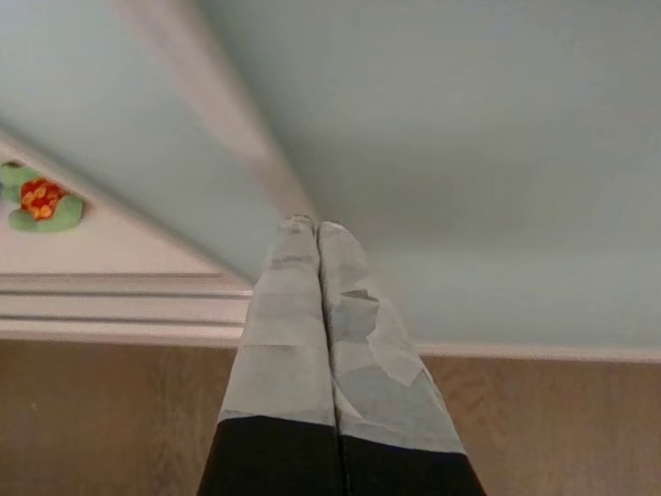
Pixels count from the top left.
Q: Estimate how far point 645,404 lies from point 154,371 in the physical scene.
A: Around 746 mm.
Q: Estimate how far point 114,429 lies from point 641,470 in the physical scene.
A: Around 798 mm.
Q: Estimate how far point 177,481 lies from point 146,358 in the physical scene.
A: Around 208 mm.
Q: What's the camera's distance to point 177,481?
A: Around 841 mm.
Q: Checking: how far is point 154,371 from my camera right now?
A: Around 890 mm.
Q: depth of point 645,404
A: Around 816 mm.
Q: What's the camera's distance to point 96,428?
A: Around 874 mm.
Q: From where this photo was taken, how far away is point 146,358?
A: Around 897 mm.
